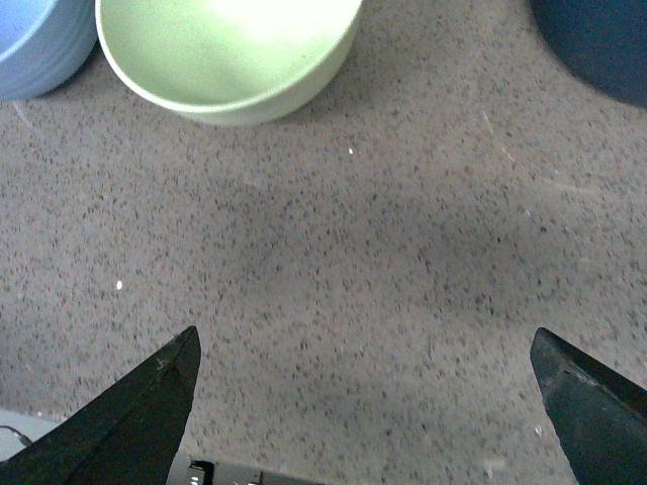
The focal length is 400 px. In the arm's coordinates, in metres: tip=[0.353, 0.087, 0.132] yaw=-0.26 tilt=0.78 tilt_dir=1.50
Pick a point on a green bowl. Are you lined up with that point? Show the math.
Green bowl: at (227, 63)
Spot straight below the gripper: (376, 342)
Offset right in the image ~ -0.086 m
Offset up in the image ~ 0.165 m
Image right, in the arm's axes = (cos(yaw), sin(yaw)) = (cos(-0.26), sin(-0.26)) = (0.966, -0.257)
Image up, in the arm's axes = (-sin(yaw), cos(yaw)) = (0.257, 0.966)
Move = offset right * image right + offset up * image up = -0.086 * (0.966, -0.257) + 0.165 * (0.257, 0.966) = (-0.041, 0.181) m
Target = tip + move = (0.353, 0.087) + (-0.041, 0.181) = (0.312, 0.268) m
Distance to move = sqrt((-0.041)**2 + 0.181**2) = 0.186 m
Lined up (within 0.02 m)? 0.186 >= 0.02, so no
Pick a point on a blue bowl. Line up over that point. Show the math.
Blue bowl: at (48, 35)
Spot straight below the gripper: (376, 342)
Offset right in the image ~ -0.166 m
Offset up in the image ~ 0.154 m
Image right, in the arm's axes = (cos(yaw), sin(yaw)) = (cos(-0.26), sin(-0.26)) = (0.966, -0.257)
Image up, in the arm's axes = (-sin(yaw), cos(yaw)) = (0.257, 0.966)
Move = offset right * image right + offset up * image up = -0.166 * (0.966, -0.257) + 0.154 * (0.257, 0.966) = (-0.121, 0.191) m
Target = tip + move = (0.353, 0.087) + (-0.121, 0.191) = (0.232, 0.278) m
Distance to move = sqrt((-0.121)**2 + 0.191**2) = 0.226 m
Already lined up (within 0.02 m)? 0.226 >= 0.02, so no
